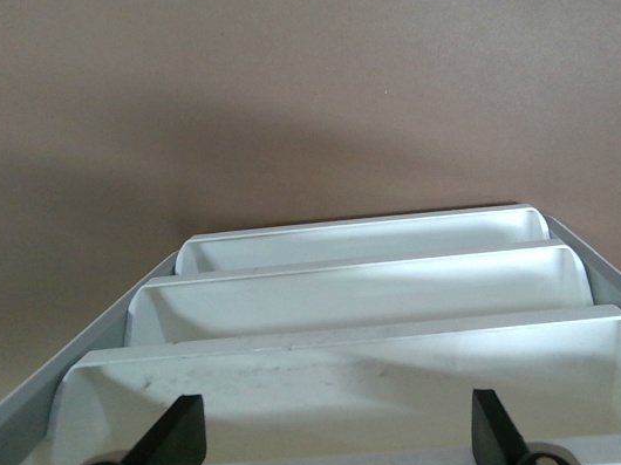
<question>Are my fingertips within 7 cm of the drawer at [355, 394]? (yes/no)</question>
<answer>yes</answer>
